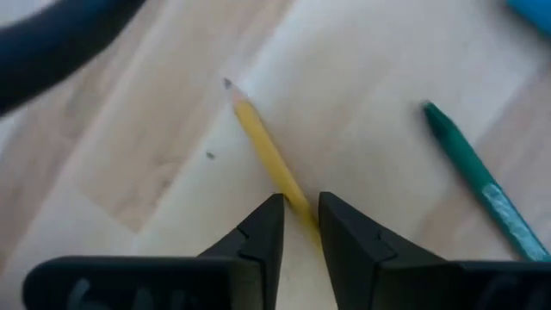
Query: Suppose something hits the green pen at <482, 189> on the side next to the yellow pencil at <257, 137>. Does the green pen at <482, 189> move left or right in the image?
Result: right
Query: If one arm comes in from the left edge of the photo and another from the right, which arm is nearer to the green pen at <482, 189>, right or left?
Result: right
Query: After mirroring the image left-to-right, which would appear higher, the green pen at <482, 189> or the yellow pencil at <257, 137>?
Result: the yellow pencil
